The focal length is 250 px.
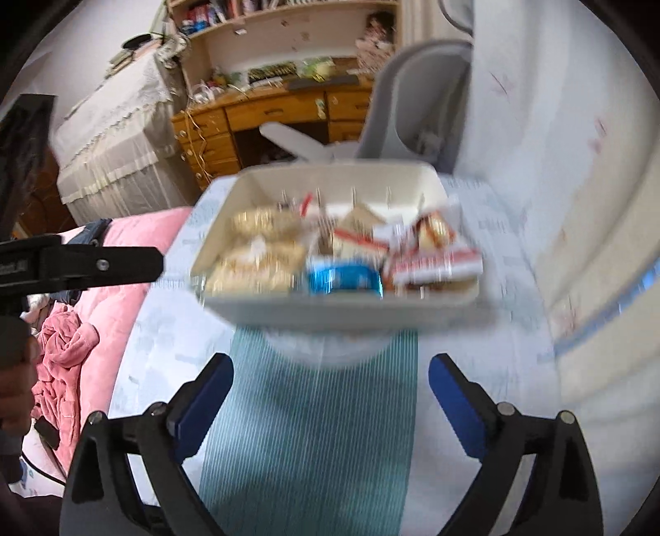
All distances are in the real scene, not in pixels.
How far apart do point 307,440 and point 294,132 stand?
642 millimetres

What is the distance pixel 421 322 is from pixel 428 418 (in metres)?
0.111

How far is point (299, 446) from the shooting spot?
232mm

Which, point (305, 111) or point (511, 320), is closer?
point (511, 320)

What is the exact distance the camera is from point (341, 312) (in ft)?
0.831

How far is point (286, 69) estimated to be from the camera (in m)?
0.992

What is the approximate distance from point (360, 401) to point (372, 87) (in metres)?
1.119

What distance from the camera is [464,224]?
1.298 feet

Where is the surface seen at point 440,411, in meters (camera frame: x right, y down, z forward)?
(0.124, 0.144, 0.240)

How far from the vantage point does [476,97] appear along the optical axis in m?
0.333

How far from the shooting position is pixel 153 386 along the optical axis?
272mm

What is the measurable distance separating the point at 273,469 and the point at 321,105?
1.213m

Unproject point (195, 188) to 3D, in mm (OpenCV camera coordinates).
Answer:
(-873, -616, 1375)

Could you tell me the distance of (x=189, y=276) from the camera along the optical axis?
26.0 centimetres

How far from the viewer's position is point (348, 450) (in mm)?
227

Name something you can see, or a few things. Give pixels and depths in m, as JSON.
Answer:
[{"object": "red-and-white pack", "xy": [433, 262], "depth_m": 0.233}, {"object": "white rectangular bin", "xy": [330, 307], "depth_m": 0.246}, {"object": "blue foil pack", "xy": [345, 280], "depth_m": 0.251}]

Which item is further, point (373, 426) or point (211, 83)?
point (211, 83)

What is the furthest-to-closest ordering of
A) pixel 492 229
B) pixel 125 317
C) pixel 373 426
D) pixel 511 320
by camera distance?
pixel 125 317
pixel 492 229
pixel 511 320
pixel 373 426
